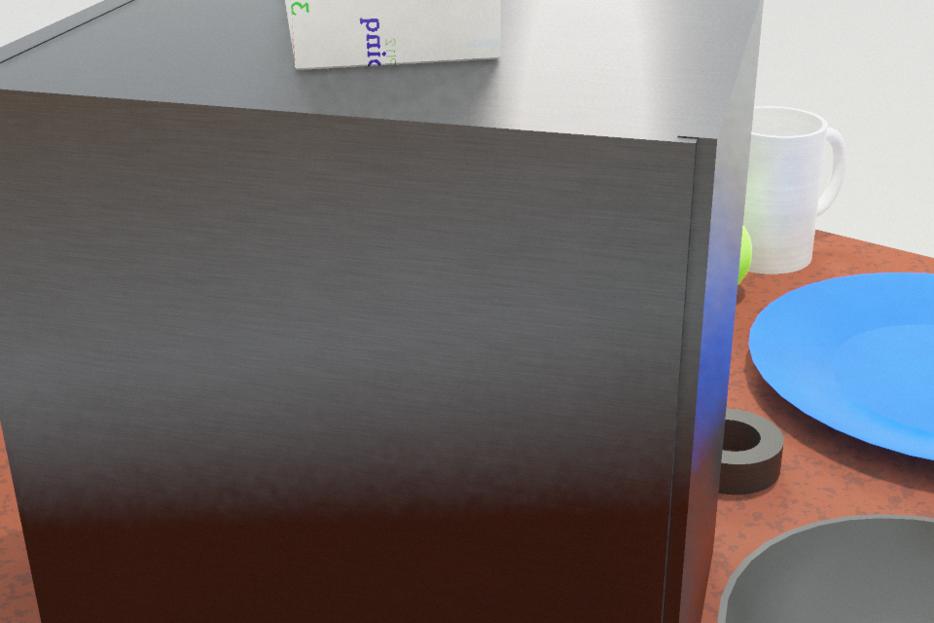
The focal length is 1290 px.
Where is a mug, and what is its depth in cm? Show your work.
Location: (788, 186)
Opposite edges: (787, 271), (802, 110)
Span in the image = √((802 - 787)² + (271 - 110)²) = 162 px
Actual span ≈ 11.7 cm
Distance = focal length · actual span / span in the image = 1290 · 11.7 / 162 = 93.2 cm
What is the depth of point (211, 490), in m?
0.45
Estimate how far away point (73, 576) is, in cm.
48.2
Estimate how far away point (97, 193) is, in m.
0.40
